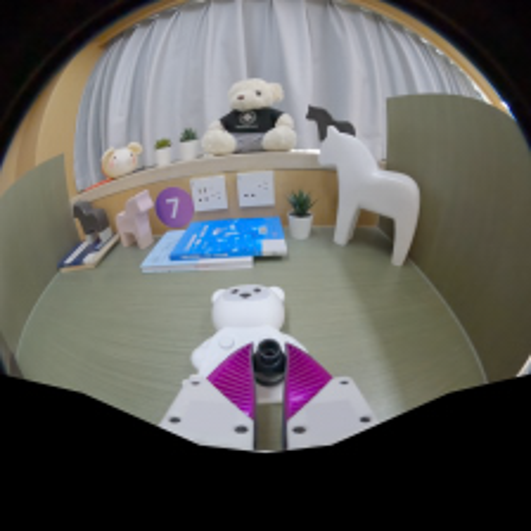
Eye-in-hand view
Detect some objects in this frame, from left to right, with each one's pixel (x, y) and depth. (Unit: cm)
1. white bear figurine: [122, 162], 46.8 cm
2. pink horse figurine: [133, 224], 44.2 cm
3. light blue book: [160, 259], 40.1 cm
4. small potted plant: [162, 150], 52.2 cm
5. purple round sign: [174, 207], 49.9 cm
6. small potted plant: [188, 138], 48.4 cm
7. blue book: [200, 240], 43.5 cm
8. white wall socket: [209, 193], 47.9 cm
9. white teddy bear: [240, 314], 21.9 cm
10. white wall socket: [254, 188], 47.4 cm
11. white teddy bear: [254, 124], 45.1 cm
12. small potted plant: [302, 221], 45.4 cm
13. black horse figurine: [323, 119], 44.4 cm
14. white horse figurine: [363, 183], 34.9 cm

